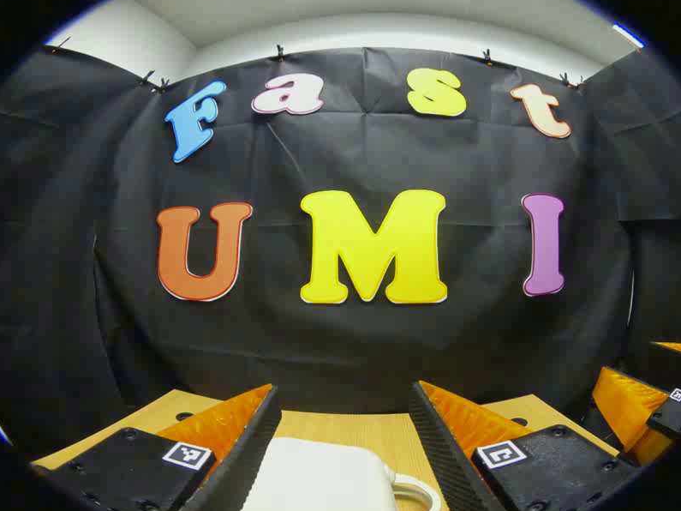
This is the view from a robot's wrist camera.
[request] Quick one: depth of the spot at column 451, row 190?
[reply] 61.1 centimetres.
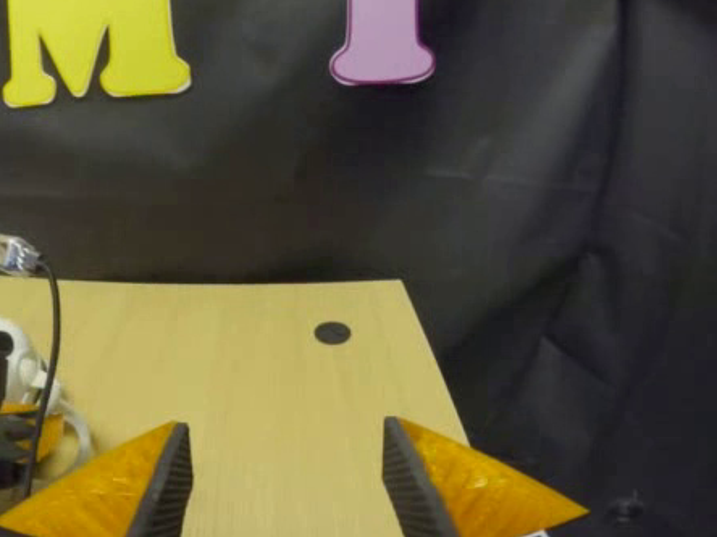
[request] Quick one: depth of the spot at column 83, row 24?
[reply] 66.4 centimetres.
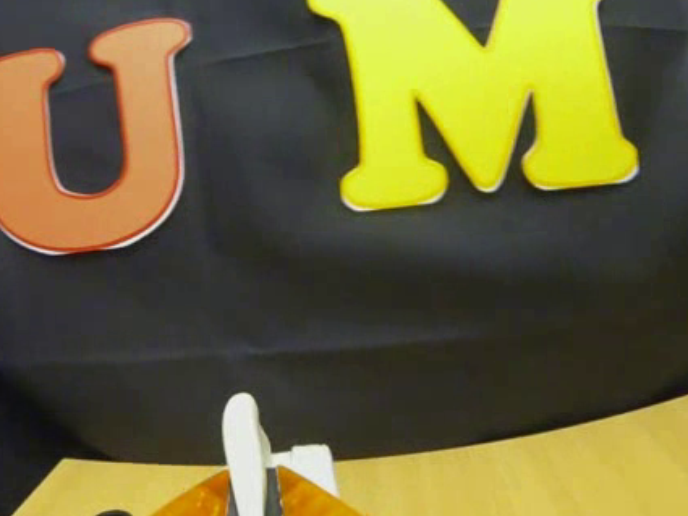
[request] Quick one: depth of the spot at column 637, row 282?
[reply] 54.9 centimetres.
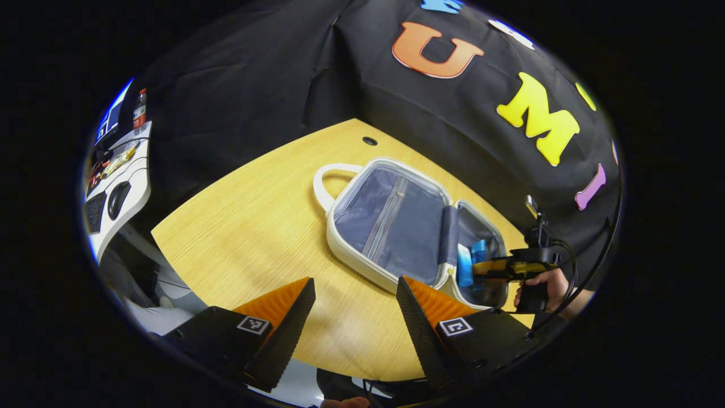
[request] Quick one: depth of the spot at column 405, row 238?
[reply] 26.6 centimetres.
